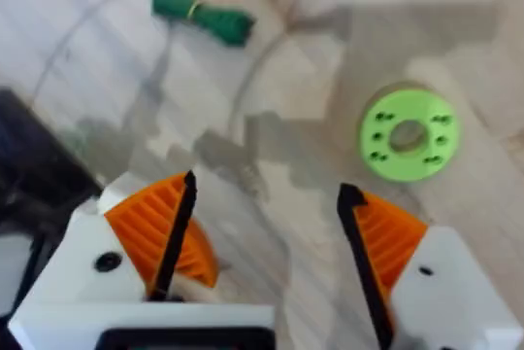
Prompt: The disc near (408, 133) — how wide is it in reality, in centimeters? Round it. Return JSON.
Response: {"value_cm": 9}

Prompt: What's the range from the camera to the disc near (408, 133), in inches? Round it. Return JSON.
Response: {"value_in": 14}

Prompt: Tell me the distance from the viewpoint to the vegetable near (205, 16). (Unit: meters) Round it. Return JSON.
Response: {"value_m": 0.33}

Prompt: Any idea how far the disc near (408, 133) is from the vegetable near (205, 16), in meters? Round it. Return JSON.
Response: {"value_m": 0.22}

